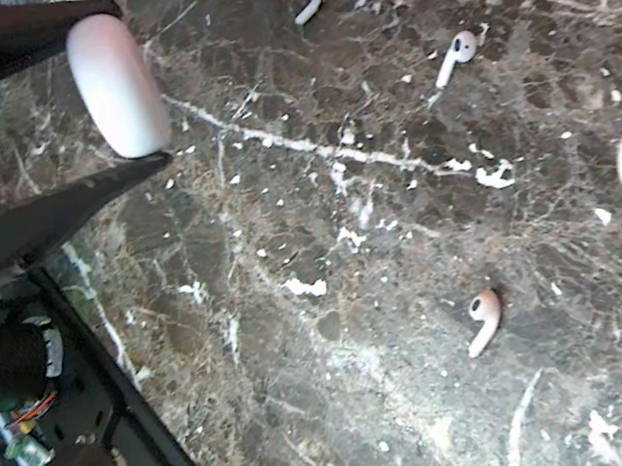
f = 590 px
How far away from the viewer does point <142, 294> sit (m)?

0.476 m, roughly.

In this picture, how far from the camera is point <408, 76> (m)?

I'd say 0.338 m.

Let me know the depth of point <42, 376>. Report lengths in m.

Roughly 0.500 m from the viewpoint.

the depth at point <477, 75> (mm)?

Estimated at 311 mm.

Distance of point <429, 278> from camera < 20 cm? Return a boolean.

false

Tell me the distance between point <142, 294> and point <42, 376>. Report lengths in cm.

~10.0 cm

